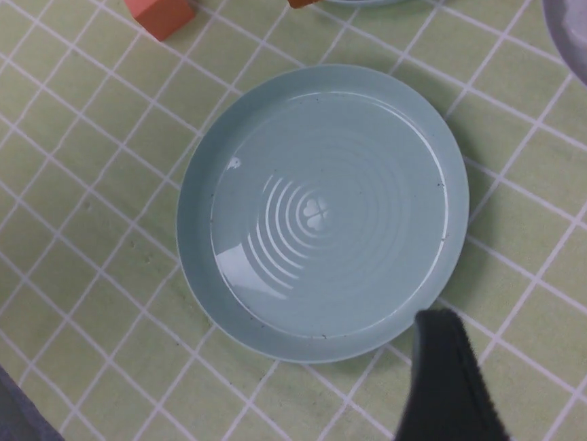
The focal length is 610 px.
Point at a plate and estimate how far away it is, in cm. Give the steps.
Position in the image: (323, 198)
Edges: (322, 65), (322, 361)
Apparent size = 361 - 65 = 296 px
Actual size: about 19.0 cm
Distance from the camera = focal length * actual size / apparent size = 610 * 19.0 / 296 = 39.2 cm
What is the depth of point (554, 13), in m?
0.37
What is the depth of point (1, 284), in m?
0.46
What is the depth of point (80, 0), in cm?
50.5
